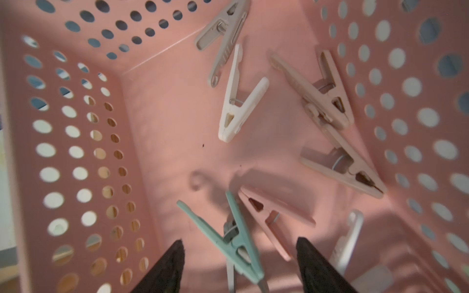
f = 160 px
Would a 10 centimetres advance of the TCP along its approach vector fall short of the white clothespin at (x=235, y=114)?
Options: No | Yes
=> No
